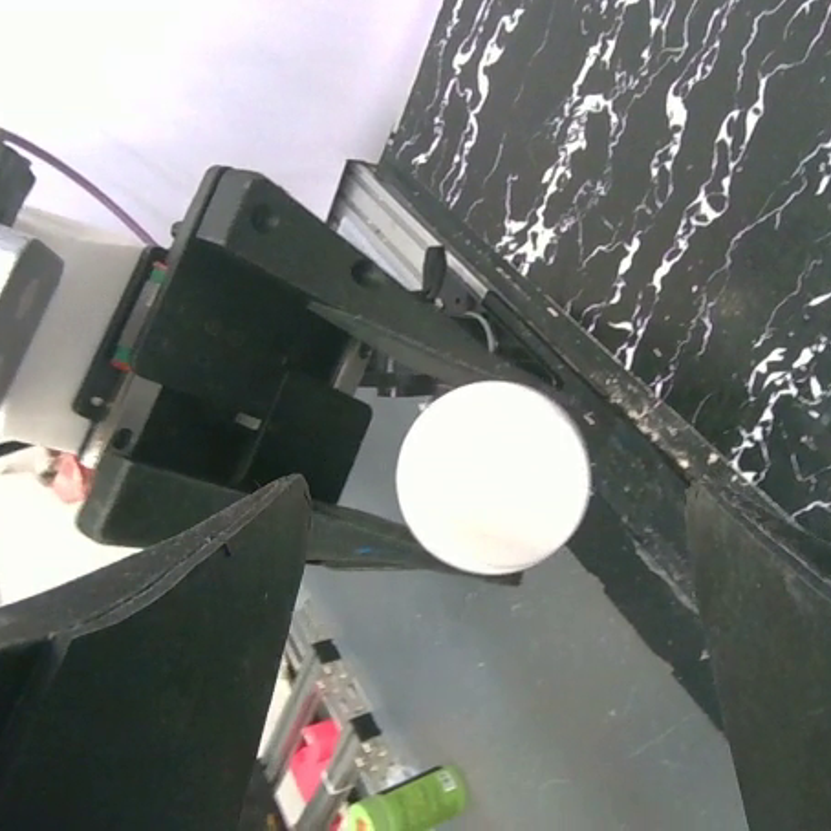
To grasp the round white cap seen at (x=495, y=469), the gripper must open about 0.049m.
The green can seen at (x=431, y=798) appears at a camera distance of 0.688m.
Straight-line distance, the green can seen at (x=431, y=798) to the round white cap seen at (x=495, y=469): 0.638m.
